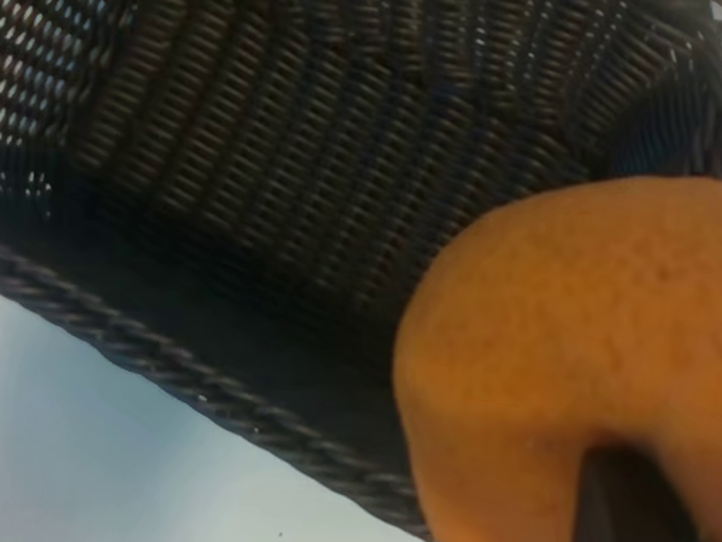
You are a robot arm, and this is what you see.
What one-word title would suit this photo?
Basket

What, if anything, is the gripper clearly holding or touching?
Nothing that can be clearly seen

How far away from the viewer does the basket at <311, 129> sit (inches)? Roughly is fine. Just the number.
14

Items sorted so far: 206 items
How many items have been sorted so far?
206 items

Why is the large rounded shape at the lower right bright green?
It isn't green; it's orange.

